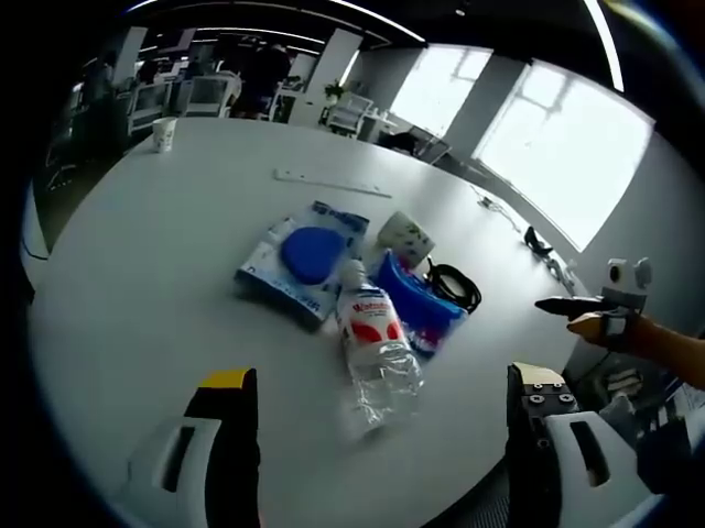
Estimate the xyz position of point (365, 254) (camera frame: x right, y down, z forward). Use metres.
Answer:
(-0.015, -0.025, 0.353)

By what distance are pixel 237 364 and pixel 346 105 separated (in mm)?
3386

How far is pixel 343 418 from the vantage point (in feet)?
0.572

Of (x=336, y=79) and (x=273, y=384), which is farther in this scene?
(x=336, y=79)

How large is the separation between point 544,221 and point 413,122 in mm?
2670

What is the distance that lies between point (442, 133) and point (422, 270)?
3385mm

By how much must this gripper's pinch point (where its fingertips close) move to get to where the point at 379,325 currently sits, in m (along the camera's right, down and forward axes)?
(0.006, -0.004, 0.074)

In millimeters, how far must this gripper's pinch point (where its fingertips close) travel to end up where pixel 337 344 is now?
113

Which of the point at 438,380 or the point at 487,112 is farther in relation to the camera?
the point at 487,112

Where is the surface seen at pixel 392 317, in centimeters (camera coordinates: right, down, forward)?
(1.6, 4.2, 21.2)

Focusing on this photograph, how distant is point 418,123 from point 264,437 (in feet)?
13.488

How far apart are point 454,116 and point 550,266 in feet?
9.217

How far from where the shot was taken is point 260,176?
404mm

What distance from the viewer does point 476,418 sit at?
21.9cm

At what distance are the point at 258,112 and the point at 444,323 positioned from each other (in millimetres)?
2699

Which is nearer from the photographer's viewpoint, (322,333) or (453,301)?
(322,333)

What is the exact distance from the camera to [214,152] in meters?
0.411

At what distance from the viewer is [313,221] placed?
34.5 cm

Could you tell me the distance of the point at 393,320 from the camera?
0.210 meters

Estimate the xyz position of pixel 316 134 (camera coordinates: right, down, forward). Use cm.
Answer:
(-23.8, -55.7, 81.2)

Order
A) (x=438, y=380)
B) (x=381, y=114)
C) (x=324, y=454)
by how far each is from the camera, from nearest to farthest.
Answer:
(x=324, y=454)
(x=438, y=380)
(x=381, y=114)

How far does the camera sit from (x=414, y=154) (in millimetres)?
2393

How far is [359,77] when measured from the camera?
416.8 cm

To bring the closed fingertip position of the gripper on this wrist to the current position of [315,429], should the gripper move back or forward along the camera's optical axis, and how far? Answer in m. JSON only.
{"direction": "forward", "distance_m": 0.033}

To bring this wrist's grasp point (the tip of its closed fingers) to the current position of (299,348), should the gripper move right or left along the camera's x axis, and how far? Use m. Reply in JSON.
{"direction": "left", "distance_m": 0.071}

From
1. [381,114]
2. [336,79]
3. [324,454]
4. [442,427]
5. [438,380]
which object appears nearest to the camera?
[324,454]

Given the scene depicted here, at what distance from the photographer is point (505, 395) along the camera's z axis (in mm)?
261
